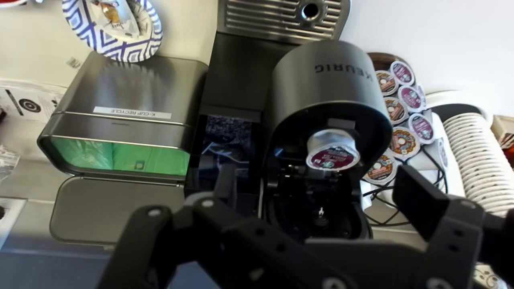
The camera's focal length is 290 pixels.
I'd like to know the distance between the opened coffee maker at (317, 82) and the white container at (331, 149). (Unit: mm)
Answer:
64 millimetres
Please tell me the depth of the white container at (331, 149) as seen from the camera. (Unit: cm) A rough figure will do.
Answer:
27 centimetres
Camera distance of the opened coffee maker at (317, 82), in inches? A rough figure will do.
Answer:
11 inches
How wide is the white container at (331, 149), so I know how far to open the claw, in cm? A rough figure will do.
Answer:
5 centimetres
